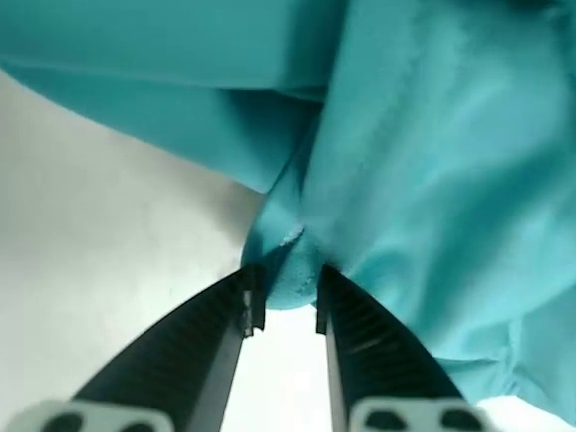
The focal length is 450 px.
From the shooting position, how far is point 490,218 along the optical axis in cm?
12.0

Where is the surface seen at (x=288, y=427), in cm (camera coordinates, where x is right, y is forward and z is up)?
(0.0, 17.1, -8.0)

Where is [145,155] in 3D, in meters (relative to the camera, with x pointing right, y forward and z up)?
(-0.038, 0.121, 0.016)

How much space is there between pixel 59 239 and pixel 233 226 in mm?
54

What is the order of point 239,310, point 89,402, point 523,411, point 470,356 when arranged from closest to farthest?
point 89,402 → point 239,310 → point 470,356 → point 523,411

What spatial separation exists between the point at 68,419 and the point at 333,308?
0.059 metres

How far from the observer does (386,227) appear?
122mm

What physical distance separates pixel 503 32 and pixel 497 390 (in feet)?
0.349

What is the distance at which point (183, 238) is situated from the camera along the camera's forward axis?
133 millimetres

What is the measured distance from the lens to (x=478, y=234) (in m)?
0.122

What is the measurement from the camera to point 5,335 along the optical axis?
157 millimetres

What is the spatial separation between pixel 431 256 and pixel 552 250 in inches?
1.20

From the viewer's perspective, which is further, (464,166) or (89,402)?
(464,166)

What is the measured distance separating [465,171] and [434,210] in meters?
0.013

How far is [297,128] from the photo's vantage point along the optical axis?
0.381 feet

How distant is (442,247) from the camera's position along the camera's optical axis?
12.6 cm

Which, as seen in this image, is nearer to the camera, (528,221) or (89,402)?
(89,402)

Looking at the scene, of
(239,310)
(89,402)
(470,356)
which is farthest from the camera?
(470,356)

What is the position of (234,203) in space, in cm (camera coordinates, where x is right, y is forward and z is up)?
(-1.5, 12.6, 0.4)

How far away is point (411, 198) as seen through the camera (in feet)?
0.389

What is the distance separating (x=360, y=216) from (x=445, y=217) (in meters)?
0.024

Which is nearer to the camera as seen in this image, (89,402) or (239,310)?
(89,402)

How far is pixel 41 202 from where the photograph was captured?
13.0 cm
